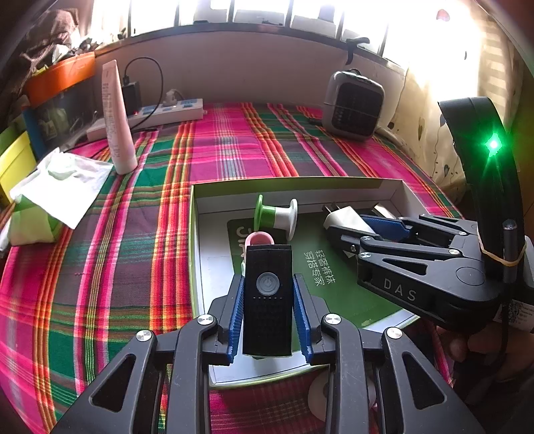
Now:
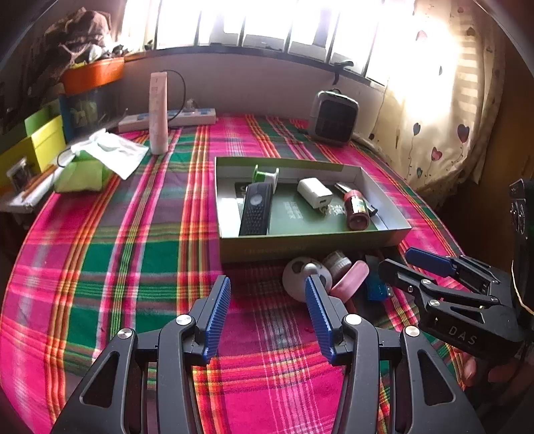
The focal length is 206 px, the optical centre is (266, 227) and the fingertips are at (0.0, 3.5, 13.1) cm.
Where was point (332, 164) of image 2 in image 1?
[367, 178]
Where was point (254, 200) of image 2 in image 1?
[264, 284]
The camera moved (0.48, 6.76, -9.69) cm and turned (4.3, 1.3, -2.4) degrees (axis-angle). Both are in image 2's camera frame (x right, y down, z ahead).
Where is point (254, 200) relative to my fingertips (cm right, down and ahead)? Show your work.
Match in image 1: (264, 284)
Lens distortion: small
Without the rotation = (264, 284) rotated by (-4.3, -1.3, 2.4) degrees = (256, 301)
Shift in y = 301 - 200 = 101 px
Pixels from centre = 301 - 227 = 74 px
Depth = (focal length * move down - pixels from centre * move ahead) / shift = (206 * 6.76 - 74 * (-9.69)) / 101 = (1392.56 - (-717.06)) / 101 = 2109.62 / 101 = 20.9 cm
Right of the camera = (x - centre x) * depth / focal length = (254 - 266) * 20.9 / 206 = -1.2 cm
Down from the camera = (y - centre y) * depth / focal length = (200 - 227) * 20.9 / 206 = -2.7 cm
Offset = (right, down, depth) - fingertips = (-1.2, -2.7, 20.9) - (0.0, 3.5, 13.1) = (-1.2, -6.2, 7.8) cm
Between the fingers? no
